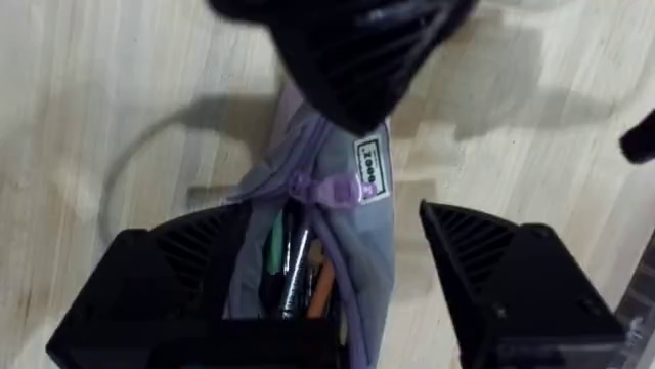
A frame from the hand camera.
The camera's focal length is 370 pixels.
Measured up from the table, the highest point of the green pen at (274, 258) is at 5.0 centimeters.
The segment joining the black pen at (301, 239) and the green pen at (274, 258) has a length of 2.1 centimeters.
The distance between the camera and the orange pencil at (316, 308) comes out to 24.5 centimeters.
